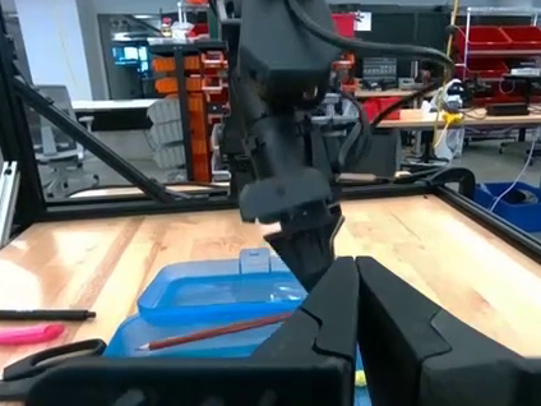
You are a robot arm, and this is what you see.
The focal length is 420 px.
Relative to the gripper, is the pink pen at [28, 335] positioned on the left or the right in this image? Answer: left
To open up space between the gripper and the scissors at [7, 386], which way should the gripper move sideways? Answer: right
